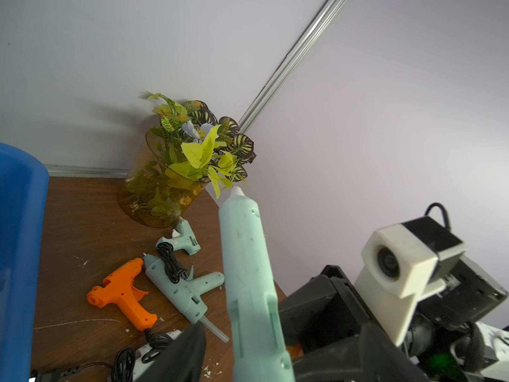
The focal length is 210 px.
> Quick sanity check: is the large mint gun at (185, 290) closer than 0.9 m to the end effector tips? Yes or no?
Yes.
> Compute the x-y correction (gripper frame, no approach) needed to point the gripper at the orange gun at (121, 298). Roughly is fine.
You'd move 26 cm left and 20 cm down.
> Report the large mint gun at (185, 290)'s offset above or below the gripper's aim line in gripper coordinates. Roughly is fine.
It's 24 cm down.
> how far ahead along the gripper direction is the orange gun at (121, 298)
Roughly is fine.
19 cm ahead.
